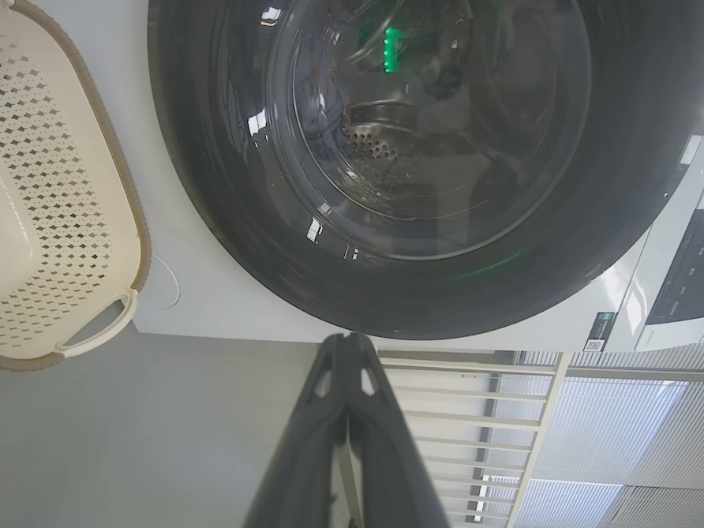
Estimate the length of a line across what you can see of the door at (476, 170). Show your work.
Actual size ≈ 44.1 cm
Endpoints: (176, 170), (675, 170)
Size in the image = 675 - 176 = 499 px
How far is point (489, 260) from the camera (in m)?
0.406
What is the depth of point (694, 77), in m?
0.267
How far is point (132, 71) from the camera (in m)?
0.372
